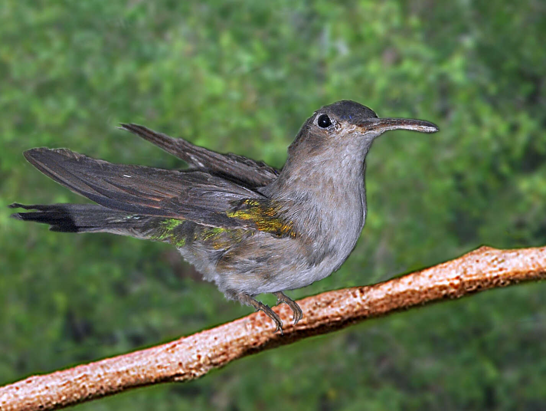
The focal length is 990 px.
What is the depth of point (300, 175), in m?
0.276
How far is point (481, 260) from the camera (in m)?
0.284
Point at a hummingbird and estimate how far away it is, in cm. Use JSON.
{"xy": [232, 201], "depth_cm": 27.7}
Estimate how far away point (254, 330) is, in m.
0.278
